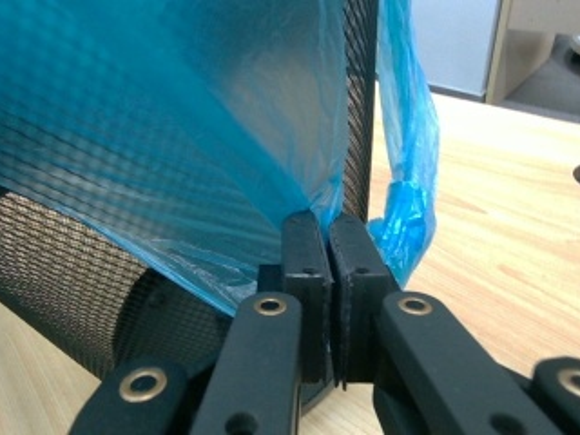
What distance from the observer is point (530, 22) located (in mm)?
1294

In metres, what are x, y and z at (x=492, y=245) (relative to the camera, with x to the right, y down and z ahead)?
(0.165, 0.023, 0.323)

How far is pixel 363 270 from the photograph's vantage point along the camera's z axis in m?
0.081

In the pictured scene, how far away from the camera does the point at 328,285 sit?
8.0cm

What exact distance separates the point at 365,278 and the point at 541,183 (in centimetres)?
36.5

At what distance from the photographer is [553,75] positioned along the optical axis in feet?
5.457

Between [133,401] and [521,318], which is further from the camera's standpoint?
[521,318]

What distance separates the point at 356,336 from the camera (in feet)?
0.265

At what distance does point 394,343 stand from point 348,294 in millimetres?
16

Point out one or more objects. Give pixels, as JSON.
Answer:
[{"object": "mesh wall", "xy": [38, 263]}]

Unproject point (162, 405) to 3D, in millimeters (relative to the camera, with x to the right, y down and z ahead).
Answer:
(-17, 25, 53)

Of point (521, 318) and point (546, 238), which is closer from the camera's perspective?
point (521, 318)

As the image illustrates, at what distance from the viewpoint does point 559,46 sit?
6.040 feet

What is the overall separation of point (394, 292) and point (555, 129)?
450 mm

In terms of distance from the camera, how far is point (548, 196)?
13.90 inches

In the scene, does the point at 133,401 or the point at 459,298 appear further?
the point at 459,298

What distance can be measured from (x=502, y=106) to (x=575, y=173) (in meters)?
1.387

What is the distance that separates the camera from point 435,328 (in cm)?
6.4
